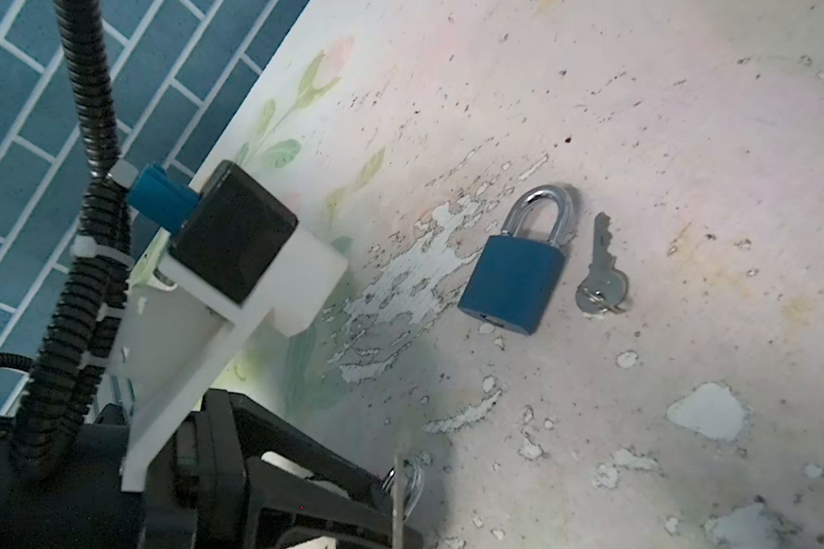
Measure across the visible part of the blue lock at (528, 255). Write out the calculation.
True size ≈ 3.4 cm
Edges: (489, 238), (561, 271)
Apparent size = sqrt((561 - 489)^2 + (271 - 238)^2) = 79 px
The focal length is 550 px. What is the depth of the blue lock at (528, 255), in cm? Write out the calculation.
Depth = focal length * true size / apparent size = 550 * 3.4 / 79 = 23.7 cm
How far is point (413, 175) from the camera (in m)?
0.320
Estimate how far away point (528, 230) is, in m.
0.252
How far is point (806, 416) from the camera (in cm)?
16.2
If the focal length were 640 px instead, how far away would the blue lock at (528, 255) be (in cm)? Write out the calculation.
Depth = focal length * true size / apparent size = 640 * 3.4 / 79 = 27.5 cm
